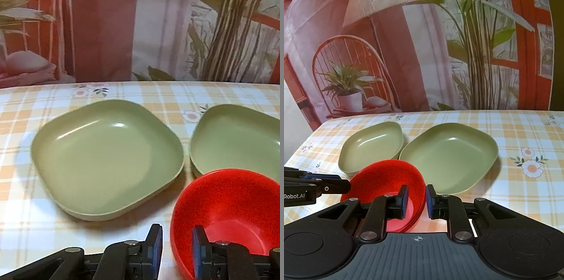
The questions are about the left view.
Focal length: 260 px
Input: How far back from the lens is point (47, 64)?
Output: 45.9cm, roughly.
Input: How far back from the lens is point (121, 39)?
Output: 43.8cm, roughly.
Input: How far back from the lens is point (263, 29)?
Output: 41.5cm, roughly.
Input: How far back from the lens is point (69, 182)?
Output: 24.6cm, roughly.
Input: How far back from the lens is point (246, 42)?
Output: 43.8cm, roughly.
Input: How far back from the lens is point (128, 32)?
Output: 42.9cm, roughly.
